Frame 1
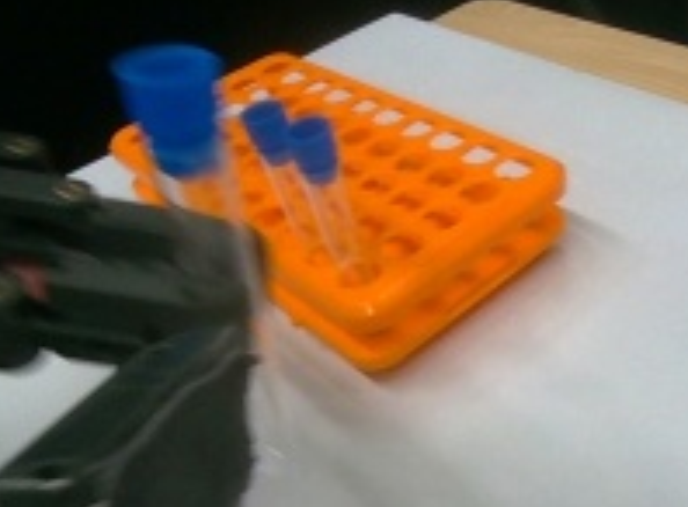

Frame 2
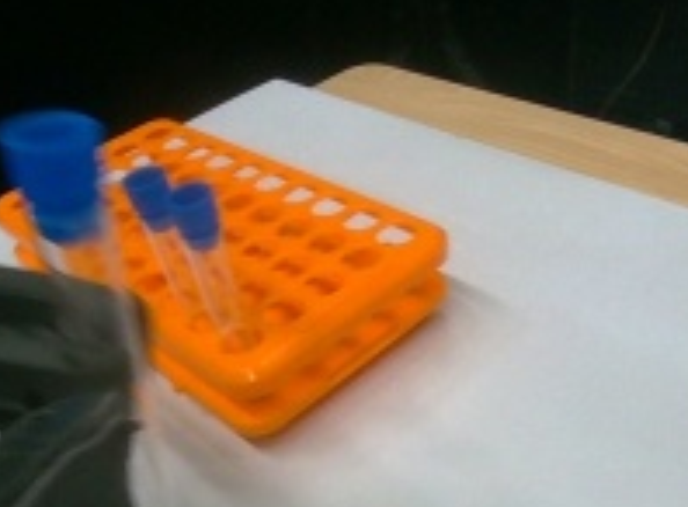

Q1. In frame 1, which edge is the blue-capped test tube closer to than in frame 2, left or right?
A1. right

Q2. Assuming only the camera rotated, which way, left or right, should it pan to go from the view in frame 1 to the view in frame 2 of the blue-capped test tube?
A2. right

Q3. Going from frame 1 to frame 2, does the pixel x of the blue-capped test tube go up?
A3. no

